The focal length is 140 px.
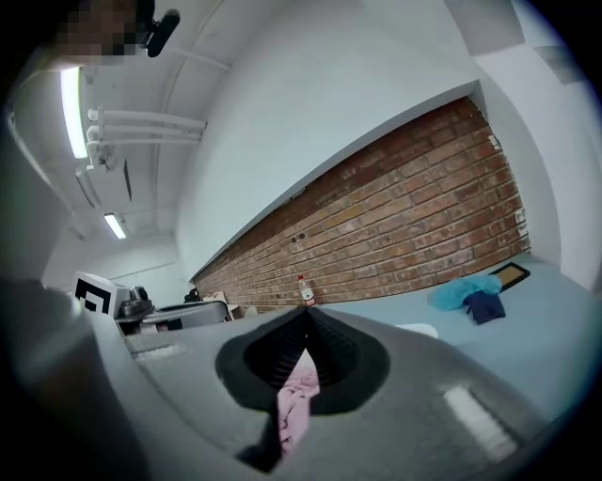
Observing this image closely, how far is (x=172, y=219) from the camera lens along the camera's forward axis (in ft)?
10.185

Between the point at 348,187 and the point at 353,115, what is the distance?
12.14 inches

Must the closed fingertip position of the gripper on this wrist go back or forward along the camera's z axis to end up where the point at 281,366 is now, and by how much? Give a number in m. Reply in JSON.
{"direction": "back", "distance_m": 0.034}

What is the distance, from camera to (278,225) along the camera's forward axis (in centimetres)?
93.5

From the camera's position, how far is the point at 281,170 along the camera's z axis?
66.5 cm

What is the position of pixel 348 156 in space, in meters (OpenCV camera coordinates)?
(0.194, -0.347, 0.550)

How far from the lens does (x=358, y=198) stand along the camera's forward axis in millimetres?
611

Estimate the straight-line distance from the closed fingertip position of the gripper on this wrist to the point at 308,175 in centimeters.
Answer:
59.0

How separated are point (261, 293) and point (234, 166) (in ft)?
3.574

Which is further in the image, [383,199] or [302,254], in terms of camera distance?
[302,254]

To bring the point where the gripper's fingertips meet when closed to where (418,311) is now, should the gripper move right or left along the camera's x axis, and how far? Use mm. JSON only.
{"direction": "right", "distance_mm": 424}

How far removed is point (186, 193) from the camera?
1895 mm

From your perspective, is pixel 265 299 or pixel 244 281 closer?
pixel 265 299

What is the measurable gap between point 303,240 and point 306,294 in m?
0.315

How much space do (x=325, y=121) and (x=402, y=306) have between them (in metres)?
0.820

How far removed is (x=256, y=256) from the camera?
1158 mm

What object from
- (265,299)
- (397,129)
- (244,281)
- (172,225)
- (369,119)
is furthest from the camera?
(172,225)

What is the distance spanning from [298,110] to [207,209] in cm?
133.1

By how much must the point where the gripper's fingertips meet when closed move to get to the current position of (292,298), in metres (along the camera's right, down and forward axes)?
(-0.076, 0.398, 0.885)

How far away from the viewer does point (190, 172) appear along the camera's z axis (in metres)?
1.653

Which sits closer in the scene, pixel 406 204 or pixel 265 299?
pixel 406 204

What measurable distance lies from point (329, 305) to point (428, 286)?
0.526m

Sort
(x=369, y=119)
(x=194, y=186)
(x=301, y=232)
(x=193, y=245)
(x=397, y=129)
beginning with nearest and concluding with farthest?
(x=369, y=119)
(x=397, y=129)
(x=301, y=232)
(x=194, y=186)
(x=193, y=245)

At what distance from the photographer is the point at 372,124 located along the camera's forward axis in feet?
1.296

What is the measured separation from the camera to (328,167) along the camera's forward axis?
1.943 ft

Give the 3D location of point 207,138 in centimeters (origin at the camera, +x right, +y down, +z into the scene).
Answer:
(-104.3, -107.2, 118.9)

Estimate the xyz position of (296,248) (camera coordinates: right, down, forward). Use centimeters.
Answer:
(-4.1, 7.2, 87.9)
